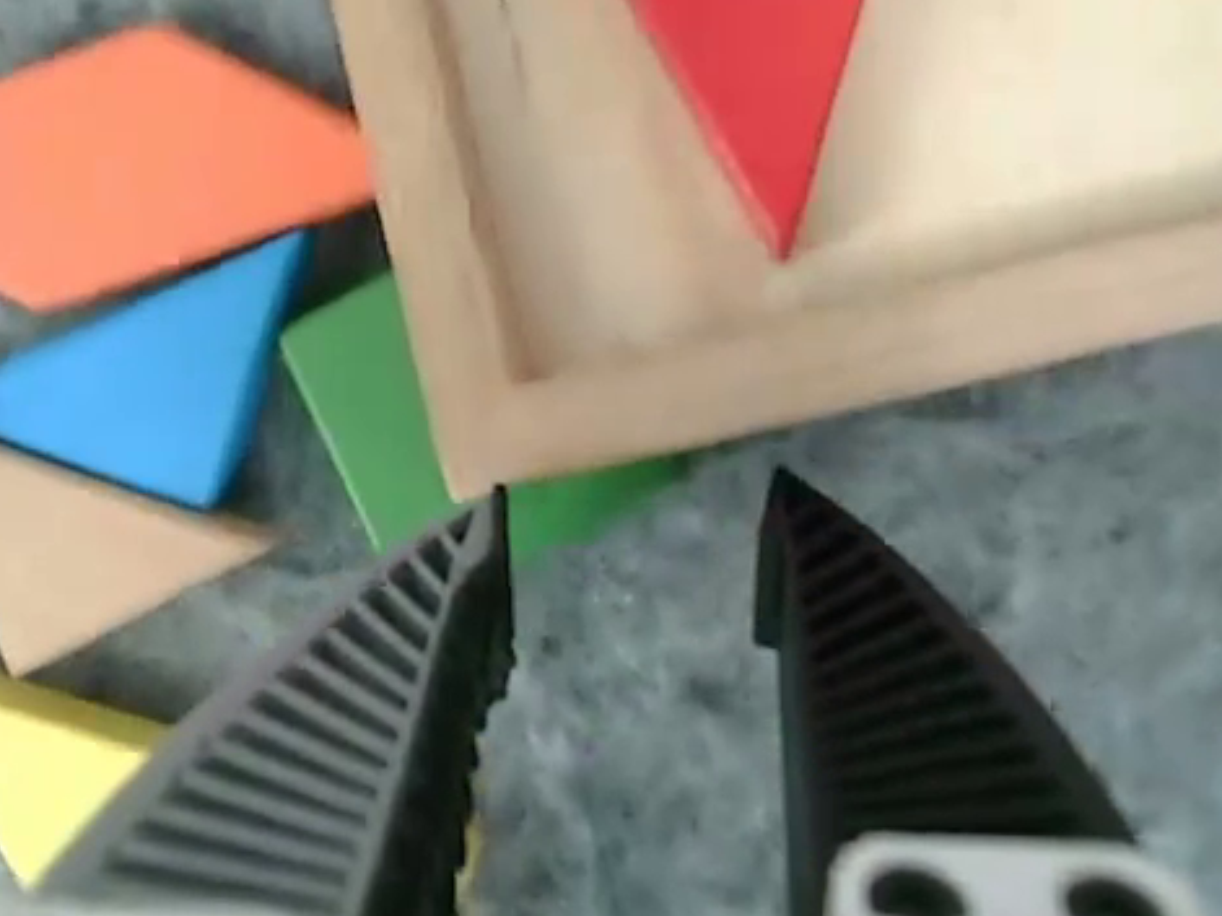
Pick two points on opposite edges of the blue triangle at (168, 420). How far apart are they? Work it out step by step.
True size ≈ 2.5 cm
Edges: (117, 308), (208, 506)
Size in the image = √((208 − 117)² + (506 − 308)²) = 218 px
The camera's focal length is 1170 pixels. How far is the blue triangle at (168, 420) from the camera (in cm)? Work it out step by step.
Depth = focal length × true size / size in the image = 1170 × 2.5 / 218 = 13.4 cm
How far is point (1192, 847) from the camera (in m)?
0.14
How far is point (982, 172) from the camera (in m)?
0.13
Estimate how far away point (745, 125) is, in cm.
11.8
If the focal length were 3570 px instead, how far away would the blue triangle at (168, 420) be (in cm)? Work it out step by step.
Depth = focal length × true size / size in the image = 3570 × 2.5 / 218 = 40.9 cm
